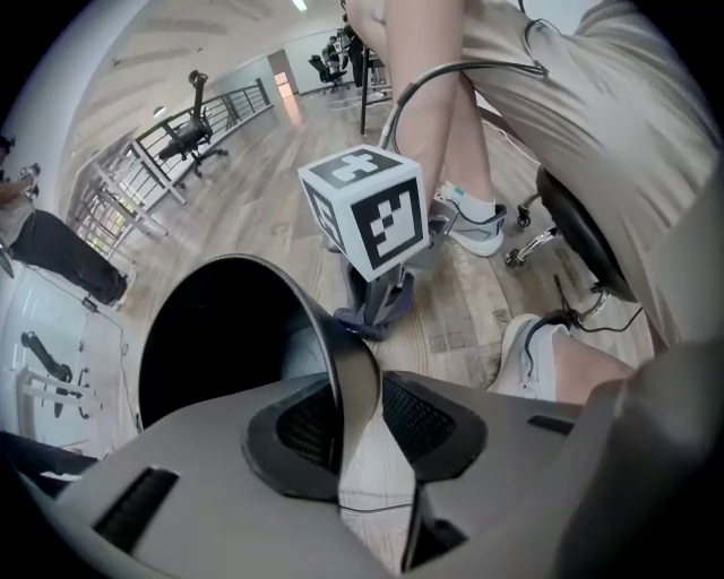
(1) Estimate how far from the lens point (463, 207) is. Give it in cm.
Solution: 29.7 centimetres
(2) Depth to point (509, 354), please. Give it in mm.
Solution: 230 millimetres
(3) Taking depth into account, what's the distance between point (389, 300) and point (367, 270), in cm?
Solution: 8.2 centimetres
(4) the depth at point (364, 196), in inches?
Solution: 3.5 inches
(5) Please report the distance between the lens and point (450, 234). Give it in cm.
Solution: 37.1 centimetres
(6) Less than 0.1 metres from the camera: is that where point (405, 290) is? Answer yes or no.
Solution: no
